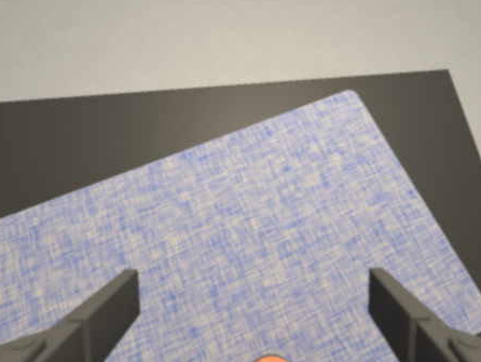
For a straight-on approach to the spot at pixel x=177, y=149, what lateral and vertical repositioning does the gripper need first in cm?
Just 10.0 centimeters to the left and 5.4 centimeters up.

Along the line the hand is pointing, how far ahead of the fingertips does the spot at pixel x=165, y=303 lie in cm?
Roughly 17.7 centimeters.

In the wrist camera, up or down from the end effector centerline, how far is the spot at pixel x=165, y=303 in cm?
9.9 centimeters down in the tool frame.

